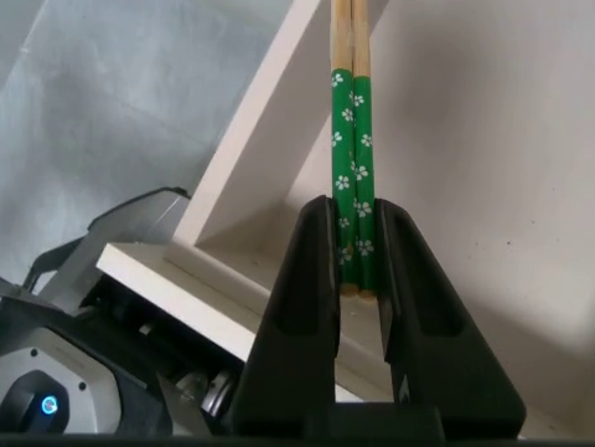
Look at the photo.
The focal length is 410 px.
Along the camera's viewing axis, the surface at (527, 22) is 0.396 meters out.
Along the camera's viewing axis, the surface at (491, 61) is 0.400 meters out.
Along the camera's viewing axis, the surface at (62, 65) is 1.009 meters out.
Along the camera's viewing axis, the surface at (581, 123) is 0.377 meters out.
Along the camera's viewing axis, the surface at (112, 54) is 0.978 meters out.
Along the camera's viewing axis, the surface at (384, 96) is 0.415 meters out.
